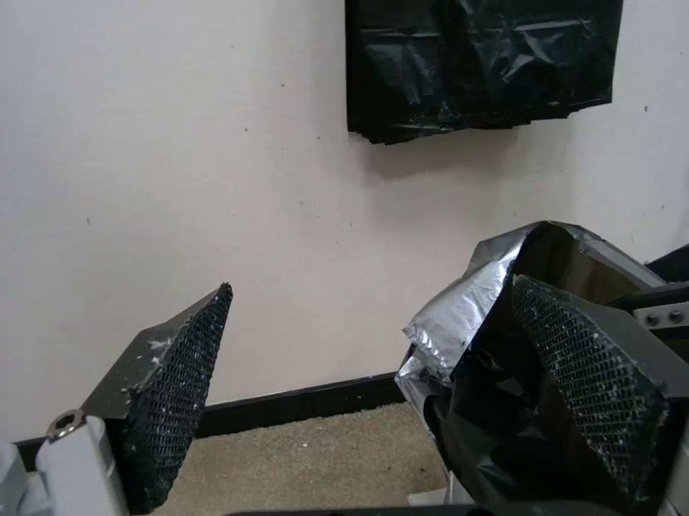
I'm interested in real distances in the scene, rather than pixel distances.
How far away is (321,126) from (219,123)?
0.491 ft

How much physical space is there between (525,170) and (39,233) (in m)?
0.776

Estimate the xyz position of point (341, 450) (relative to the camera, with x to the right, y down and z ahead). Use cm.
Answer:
(-0.5, 25.2, 62.1)

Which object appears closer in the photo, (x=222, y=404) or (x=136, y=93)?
(x=136, y=93)

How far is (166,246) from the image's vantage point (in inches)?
22.01

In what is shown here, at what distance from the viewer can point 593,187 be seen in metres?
0.592

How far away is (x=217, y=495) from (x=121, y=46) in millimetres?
533

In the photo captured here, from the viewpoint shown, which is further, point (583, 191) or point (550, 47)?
point (583, 191)

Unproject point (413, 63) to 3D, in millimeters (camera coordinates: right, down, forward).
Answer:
(88, -190, 445)

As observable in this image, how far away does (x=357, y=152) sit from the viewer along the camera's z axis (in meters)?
0.544

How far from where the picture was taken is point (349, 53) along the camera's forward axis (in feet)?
1.560

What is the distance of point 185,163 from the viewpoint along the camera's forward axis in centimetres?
52.4

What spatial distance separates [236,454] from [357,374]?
0.247m

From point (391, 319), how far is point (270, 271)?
22.7 centimetres

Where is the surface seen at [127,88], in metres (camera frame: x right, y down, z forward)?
(-0.305, -0.183, 0.486)

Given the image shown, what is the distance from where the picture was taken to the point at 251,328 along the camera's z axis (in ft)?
2.029

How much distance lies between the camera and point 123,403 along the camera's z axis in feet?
0.243

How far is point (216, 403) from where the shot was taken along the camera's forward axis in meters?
0.653

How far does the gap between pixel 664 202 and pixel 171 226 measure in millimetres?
836

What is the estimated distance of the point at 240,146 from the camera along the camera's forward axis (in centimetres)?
52.5

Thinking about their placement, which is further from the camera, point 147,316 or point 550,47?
point 147,316
